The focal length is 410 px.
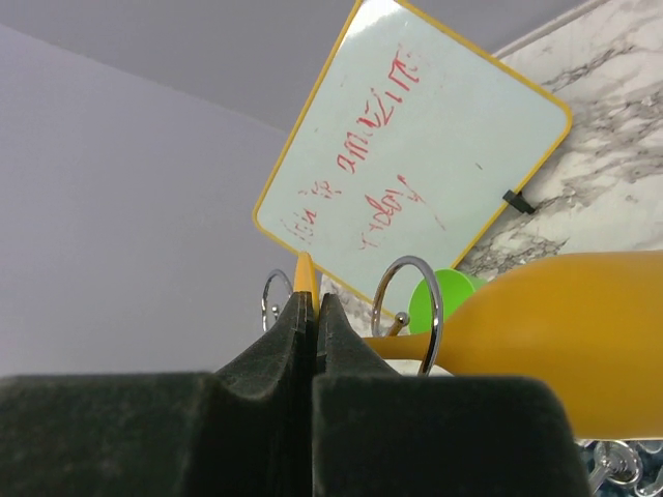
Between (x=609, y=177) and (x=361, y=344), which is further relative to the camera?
(x=609, y=177)

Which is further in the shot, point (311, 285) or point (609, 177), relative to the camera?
point (609, 177)

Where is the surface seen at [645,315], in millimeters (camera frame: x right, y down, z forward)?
(104, 21, 135)

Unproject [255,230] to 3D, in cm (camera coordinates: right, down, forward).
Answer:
(-16.5, -4.4, 84.9)

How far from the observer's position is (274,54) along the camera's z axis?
0.664 meters

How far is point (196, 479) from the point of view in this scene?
0.033 metres

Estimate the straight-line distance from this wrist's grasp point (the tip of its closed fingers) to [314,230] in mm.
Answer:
435

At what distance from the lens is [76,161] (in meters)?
0.683

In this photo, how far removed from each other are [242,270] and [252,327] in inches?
4.58

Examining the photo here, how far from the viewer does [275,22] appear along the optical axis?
0.590 m

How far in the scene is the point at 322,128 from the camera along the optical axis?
20.50 inches

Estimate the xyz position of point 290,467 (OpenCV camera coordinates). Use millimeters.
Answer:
(-7, 36, 67)

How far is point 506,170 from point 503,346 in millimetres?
382

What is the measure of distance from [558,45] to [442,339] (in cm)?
51.6

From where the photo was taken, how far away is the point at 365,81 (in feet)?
1.586

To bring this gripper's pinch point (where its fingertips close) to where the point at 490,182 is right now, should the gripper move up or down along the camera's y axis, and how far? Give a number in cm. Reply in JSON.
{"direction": "up", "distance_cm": 10.2}

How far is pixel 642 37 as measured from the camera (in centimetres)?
42.7

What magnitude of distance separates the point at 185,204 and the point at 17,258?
27.7 cm

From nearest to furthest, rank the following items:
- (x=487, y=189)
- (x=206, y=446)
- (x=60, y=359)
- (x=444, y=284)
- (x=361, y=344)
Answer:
(x=206, y=446), (x=361, y=344), (x=444, y=284), (x=487, y=189), (x=60, y=359)

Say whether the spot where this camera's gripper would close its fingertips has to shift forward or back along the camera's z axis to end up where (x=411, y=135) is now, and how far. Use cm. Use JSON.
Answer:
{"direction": "forward", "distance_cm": 34.4}

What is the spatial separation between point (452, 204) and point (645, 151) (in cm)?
20.1

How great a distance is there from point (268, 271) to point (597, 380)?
0.753 m

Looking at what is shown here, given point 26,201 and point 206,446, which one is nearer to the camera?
point 206,446

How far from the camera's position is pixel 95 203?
2.267ft

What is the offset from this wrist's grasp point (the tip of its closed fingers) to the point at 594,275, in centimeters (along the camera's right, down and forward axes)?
(10.2, -1.0, 0.1)

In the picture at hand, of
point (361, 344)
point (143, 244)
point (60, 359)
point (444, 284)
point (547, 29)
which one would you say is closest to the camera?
point (361, 344)

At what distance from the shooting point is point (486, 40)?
1.926 ft
